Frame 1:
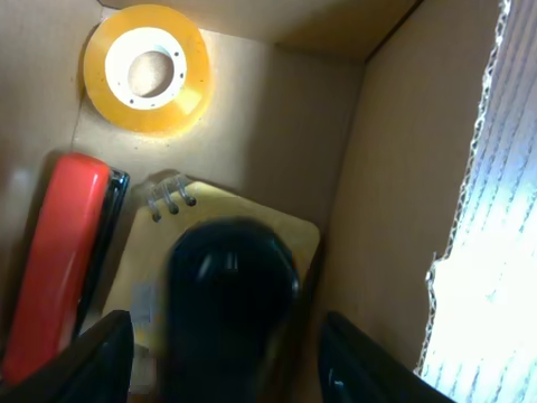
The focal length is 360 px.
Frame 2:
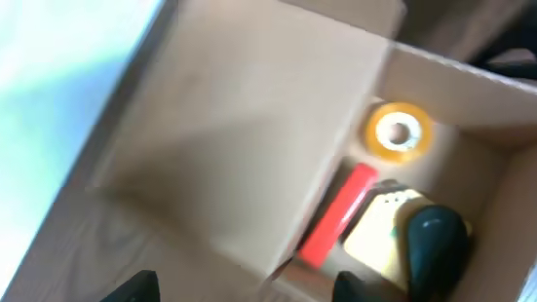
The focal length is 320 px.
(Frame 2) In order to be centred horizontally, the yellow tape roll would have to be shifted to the left.
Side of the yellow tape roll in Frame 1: left.
